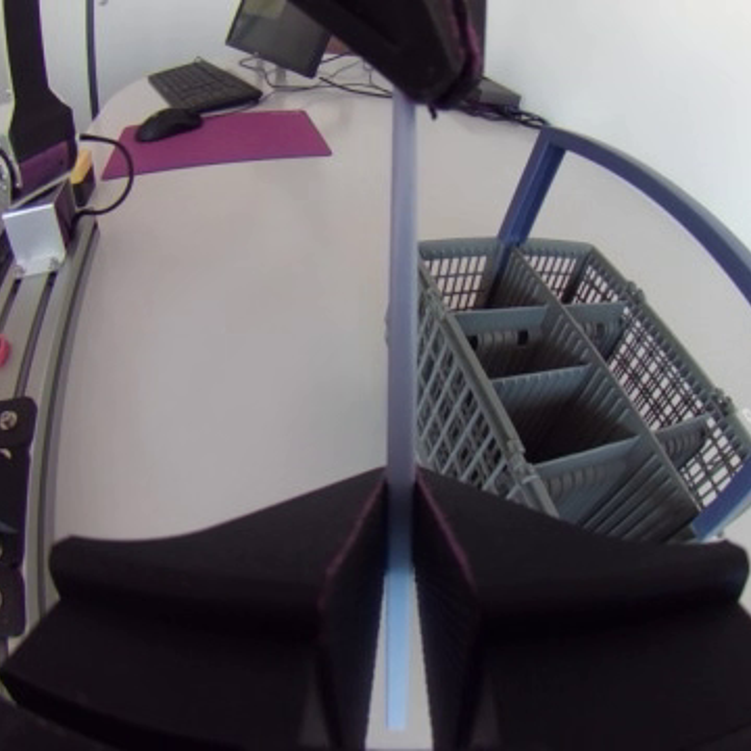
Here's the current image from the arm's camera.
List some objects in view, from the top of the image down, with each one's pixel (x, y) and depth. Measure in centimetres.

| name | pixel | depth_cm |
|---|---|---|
| black monitor | [278, 32] | 89.2 |
| black keyboard | [199, 86] | 84.4 |
| black computer mouse | [165, 124] | 64.2 |
| purple mouse pad | [265, 134] | 70.4 |

